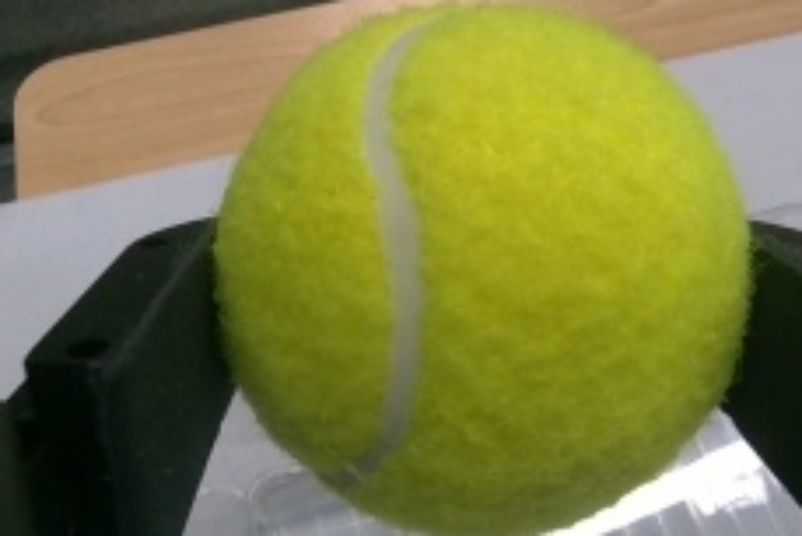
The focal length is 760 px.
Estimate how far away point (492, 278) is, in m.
0.079
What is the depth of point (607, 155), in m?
0.082
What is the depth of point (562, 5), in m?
0.353
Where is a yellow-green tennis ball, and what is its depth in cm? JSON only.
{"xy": [481, 229], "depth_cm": 7.9}
